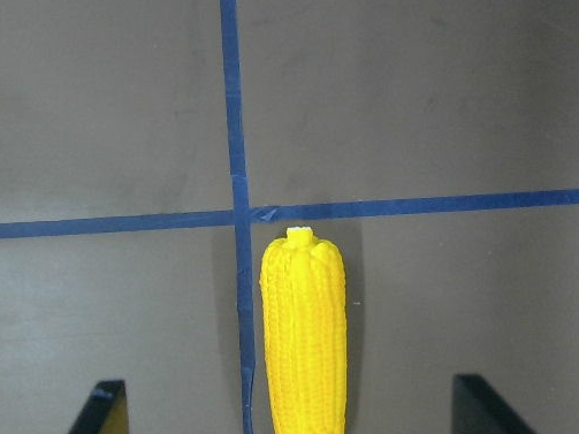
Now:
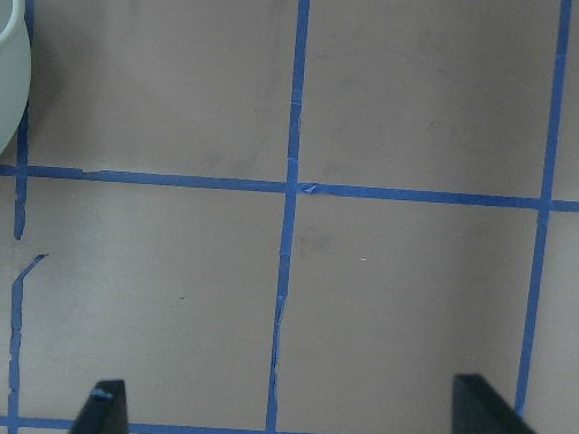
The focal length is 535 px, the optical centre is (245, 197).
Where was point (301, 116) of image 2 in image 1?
[242, 113]
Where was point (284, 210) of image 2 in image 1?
[237, 248]
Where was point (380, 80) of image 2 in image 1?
[349, 46]
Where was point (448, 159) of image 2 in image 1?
[461, 148]
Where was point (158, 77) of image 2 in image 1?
[29, 83]
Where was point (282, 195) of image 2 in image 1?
[230, 228]
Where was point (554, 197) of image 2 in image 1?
out of view
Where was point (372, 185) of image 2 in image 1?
[356, 199]
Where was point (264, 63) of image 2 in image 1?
[178, 44]
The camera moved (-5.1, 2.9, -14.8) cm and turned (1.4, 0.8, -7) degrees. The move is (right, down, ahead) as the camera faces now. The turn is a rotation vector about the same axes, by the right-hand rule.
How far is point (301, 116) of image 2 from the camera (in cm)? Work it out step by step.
Match in image 1: (242, 113)
Lens distortion: small
With the camera's turn undone = (242, 113) rotated by (-1.4, -0.8, 7) degrees = (244, 126)
Disparity in x = 244 - 301 = -57 px
Pixels from centre = 244 - 245 = -1 px
Depth = (focal length * move right - pixels from centre * move ahead) / disparity = (535 * (-5.1) - (-1) * (-14.8)) / (-57) = (-2728.5 - 14.8) / (-57) = -2743.3 / (-57) = 48.1 cm
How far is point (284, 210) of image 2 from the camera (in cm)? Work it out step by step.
Match in image 1: (237, 248)
Lens distortion: small
With the camera's turn undone = (237, 248) rotated by (-1.4, -0.8, 7) degrees = (223, 259)
Disparity in x = 223 - 284 = -61 px
Pixels from centre = 223 - 245 = -22 px
Depth = (focal length * move right - pixels from centre * move ahead) / disparity = (535 * (-5.1) - (-22) * (-14.8)) / (-61) = (-2728.5 - 325.6) / (-61) = -3054.1 / (-61) = 50.1 cm
